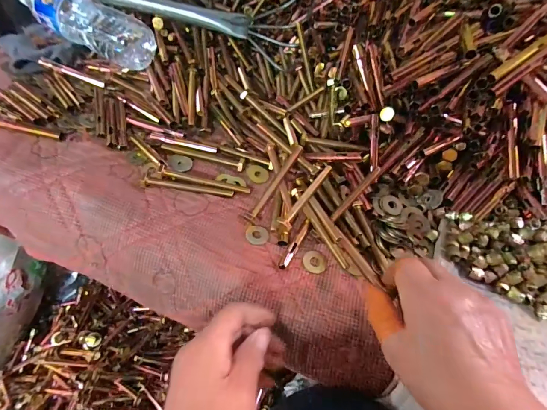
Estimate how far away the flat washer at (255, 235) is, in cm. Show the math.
Endpoints: (245, 235), (269, 235)
Actual size ≈ 2.6 cm
Size in pixels = 269 − 245 = 24 px
Focal length ≈ 310 px
Depth = focal length × actual size / size in pixels = 310 × 2.6 / 24 = 33.6 cm
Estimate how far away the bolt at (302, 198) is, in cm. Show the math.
Endpoints: (332, 167), (282, 225)
Actual size ≈ 8.4 cm
Size in pixels = √((332 − 282)² + (225 − 167)²) = 77 px
Depth = focal length × actual size / size in pixels = 310 × 8.4 / 77 = 33.8 cm
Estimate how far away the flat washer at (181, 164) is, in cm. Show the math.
Endpoints: (167, 161), (193, 165)
Actual size ≈ 3.2 cm
Size in pixels = √((193 − 167)² + (165 − 161)²) = 26 px
Depth = focal length × actual size / size in pixels = 310 × 3.2 / 26 = 38.2 cm
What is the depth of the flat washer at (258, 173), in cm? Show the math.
Endpoints: (246, 173), (269, 173)
Actual size ≈ 2.9 cm
Size in pixels = 269 − 246 = 23 px
Depth = focal length × actual size / size in pixels = 310 × 2.9 / 23 = 39.1 cm
